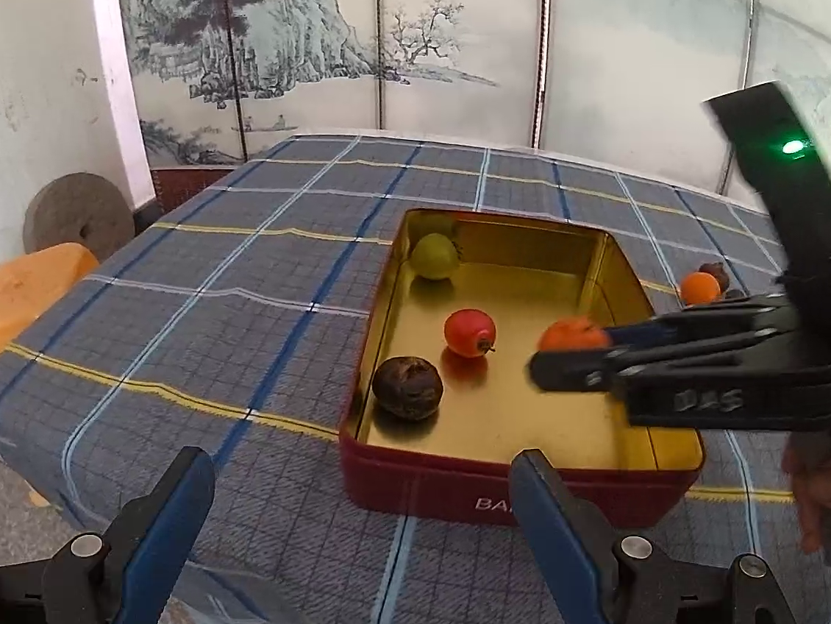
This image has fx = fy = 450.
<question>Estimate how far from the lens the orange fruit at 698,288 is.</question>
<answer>approximately 312 mm</answer>
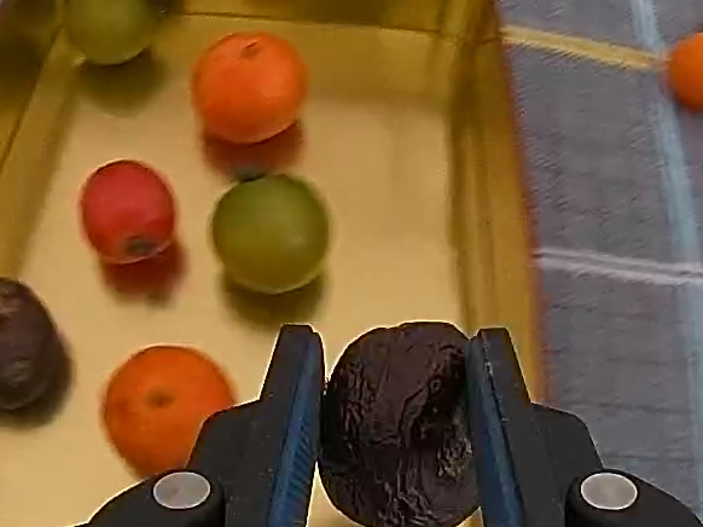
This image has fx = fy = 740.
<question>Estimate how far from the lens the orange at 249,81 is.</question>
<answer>approximately 249 mm</answer>
